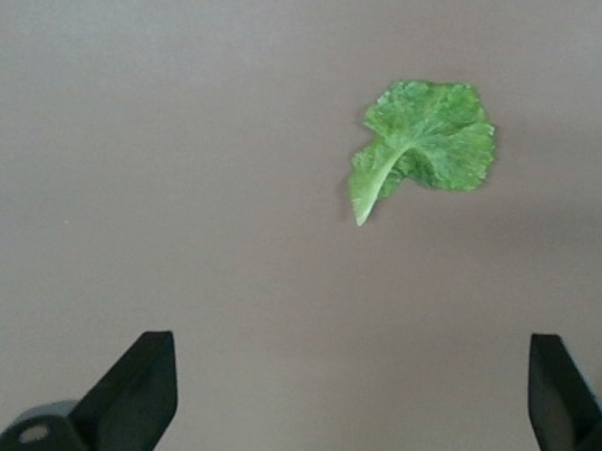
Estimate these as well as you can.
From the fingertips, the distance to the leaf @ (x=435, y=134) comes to 443mm.
